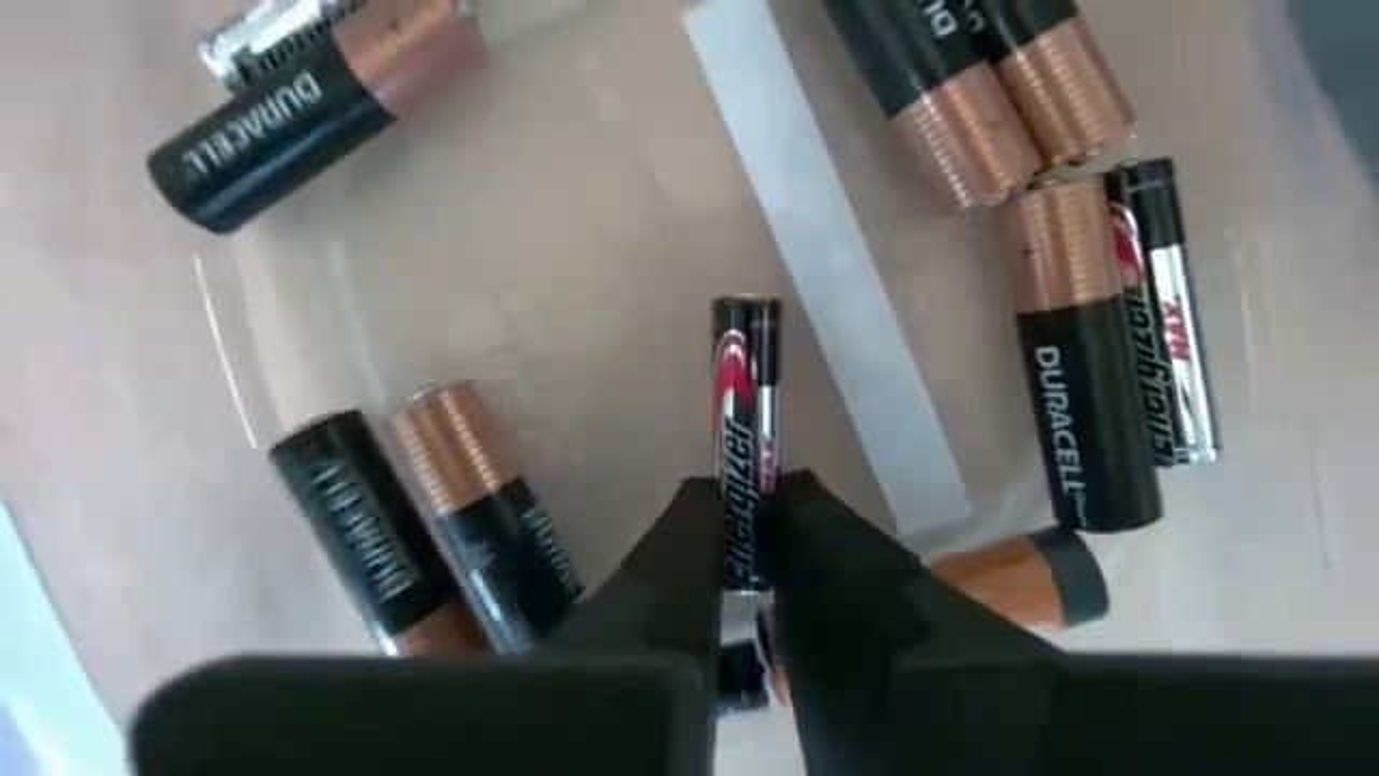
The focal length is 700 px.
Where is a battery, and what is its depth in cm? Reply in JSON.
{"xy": [1143, 182], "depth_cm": 8.7}
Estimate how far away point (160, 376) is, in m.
0.105
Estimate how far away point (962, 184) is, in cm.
8.9
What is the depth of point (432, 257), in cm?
10.2
